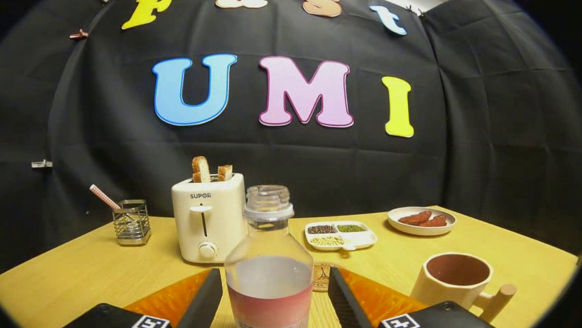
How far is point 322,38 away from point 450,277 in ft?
3.140

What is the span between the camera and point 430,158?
36.40 inches

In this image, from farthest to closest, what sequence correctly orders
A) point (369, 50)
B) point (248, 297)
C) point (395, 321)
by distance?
point (369, 50), point (248, 297), point (395, 321)

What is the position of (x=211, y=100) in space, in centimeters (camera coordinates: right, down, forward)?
(-25.4, -24.1, 66.4)

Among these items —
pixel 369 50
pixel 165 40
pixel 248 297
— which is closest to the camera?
pixel 248 297

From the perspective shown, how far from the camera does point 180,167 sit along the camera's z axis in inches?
25.18

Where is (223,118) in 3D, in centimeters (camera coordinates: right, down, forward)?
(-21.2, -16.8, 67.5)

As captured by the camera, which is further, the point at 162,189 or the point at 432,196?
the point at 432,196

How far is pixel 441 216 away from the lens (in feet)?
1.722

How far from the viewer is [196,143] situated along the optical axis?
654 mm

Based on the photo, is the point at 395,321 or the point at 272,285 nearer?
the point at 395,321

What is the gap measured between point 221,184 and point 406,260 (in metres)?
0.364

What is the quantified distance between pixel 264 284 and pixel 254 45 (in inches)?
32.92

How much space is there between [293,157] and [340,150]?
0.590ft

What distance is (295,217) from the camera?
2.412 ft

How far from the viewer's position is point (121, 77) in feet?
1.877

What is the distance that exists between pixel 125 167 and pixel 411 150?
3.655 ft

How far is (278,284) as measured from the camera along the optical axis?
11.1 centimetres

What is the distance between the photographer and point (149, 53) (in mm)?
600

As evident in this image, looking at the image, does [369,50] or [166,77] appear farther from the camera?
[369,50]

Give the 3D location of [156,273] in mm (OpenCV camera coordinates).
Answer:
(-212, 195, 262)

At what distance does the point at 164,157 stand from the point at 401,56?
1157 millimetres

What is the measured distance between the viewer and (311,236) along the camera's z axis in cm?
45.6
